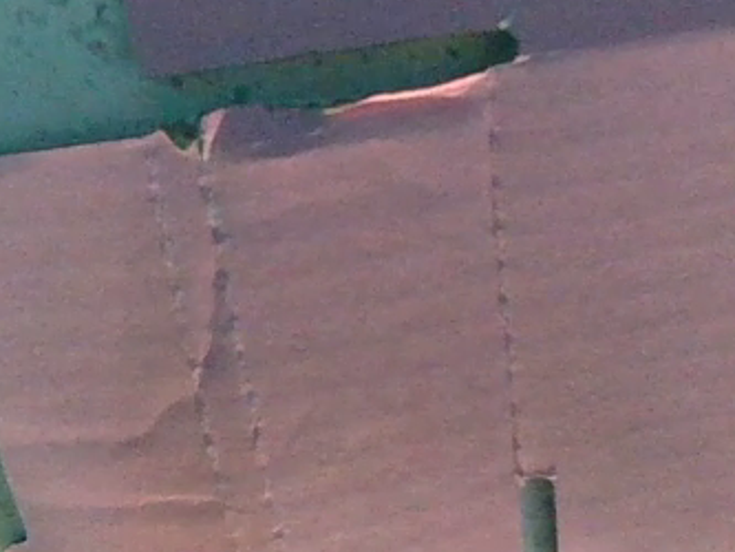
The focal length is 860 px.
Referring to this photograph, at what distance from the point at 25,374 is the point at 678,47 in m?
0.08

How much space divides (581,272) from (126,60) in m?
0.05

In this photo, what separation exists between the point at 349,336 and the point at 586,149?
32 mm

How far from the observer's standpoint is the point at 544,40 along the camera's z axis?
3.45 inches

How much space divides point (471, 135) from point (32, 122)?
4.3cm

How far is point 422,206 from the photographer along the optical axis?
0.09 meters

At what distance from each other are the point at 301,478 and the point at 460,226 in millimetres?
34

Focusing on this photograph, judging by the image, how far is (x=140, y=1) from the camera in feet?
0.27

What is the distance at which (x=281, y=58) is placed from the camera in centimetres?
8.5

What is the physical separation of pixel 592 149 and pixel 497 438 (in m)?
0.03

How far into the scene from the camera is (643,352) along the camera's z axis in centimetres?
9.8

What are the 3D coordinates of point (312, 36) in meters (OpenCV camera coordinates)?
(-0.005, -0.023, 0.085)

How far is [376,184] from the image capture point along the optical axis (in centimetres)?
9.0

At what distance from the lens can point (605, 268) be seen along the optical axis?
95mm

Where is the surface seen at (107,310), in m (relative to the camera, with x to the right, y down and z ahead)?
(-0.027, 0.004, 0.090)

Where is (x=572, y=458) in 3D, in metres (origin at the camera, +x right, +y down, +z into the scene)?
(0.025, 0.022, 0.101)

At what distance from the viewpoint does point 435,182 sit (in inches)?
3.56

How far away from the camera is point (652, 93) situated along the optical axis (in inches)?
3.56
